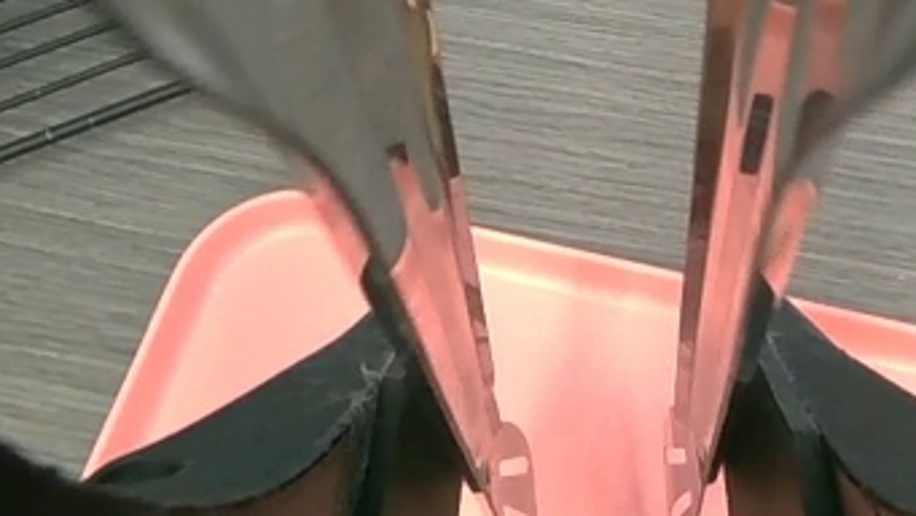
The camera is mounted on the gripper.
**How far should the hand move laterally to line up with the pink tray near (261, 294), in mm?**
101 millimetres left

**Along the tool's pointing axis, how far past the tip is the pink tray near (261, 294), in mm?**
about 86 millimetres

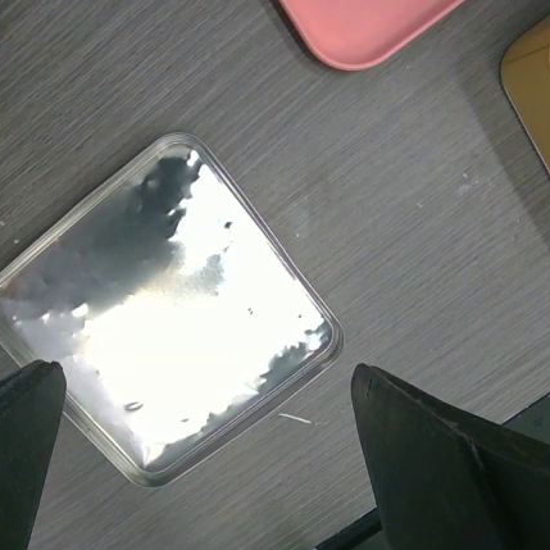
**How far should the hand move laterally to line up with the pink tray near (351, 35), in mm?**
86 millimetres right

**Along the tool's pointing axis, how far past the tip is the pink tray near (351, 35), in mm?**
about 239 millimetres

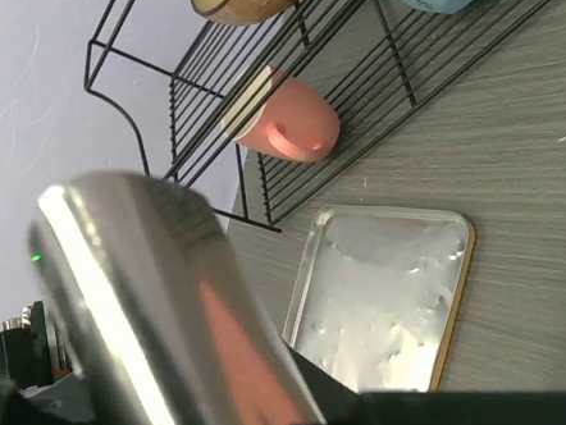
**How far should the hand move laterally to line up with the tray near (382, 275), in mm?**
149 millimetres right

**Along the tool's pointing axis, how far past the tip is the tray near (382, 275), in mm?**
about 195 millimetres

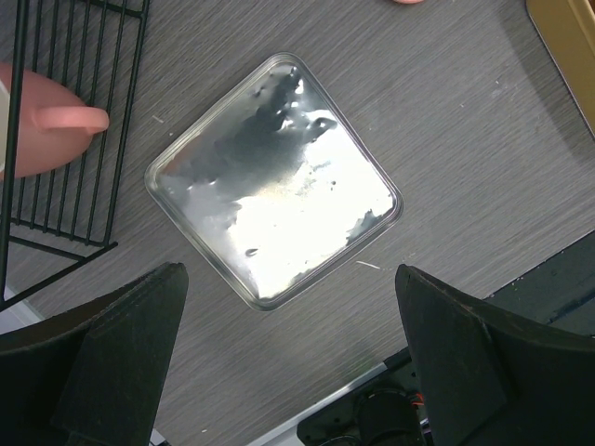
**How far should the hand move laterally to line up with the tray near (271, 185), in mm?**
20 millimetres left

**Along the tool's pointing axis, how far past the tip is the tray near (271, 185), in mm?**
about 168 millimetres

